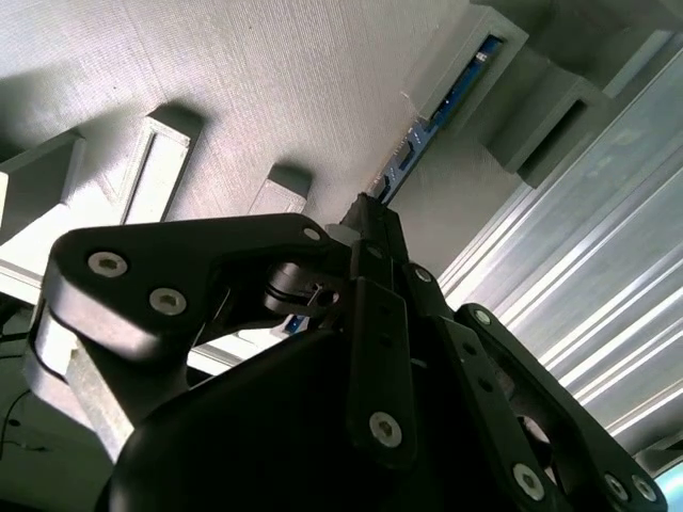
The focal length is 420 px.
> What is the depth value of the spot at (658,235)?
188 millimetres
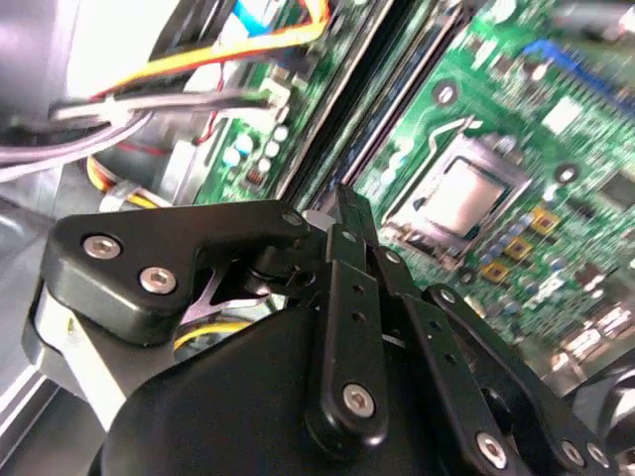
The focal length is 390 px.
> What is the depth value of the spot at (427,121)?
185 millimetres
